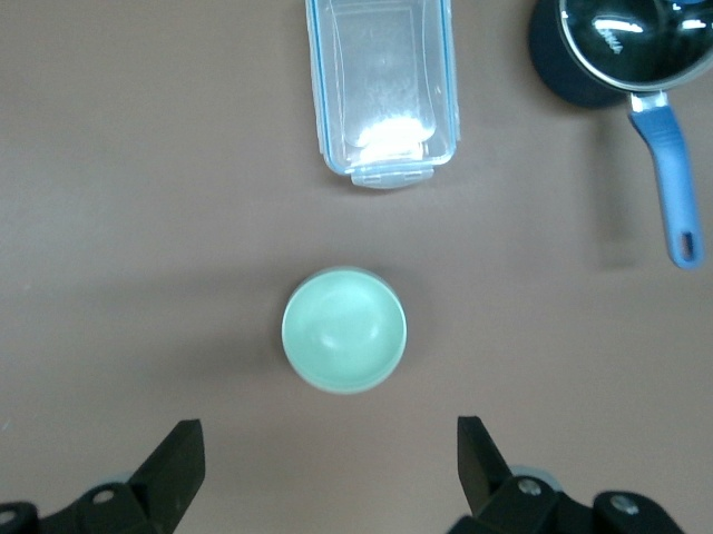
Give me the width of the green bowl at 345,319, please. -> 13.8 cm
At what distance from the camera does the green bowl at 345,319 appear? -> 50.0 cm
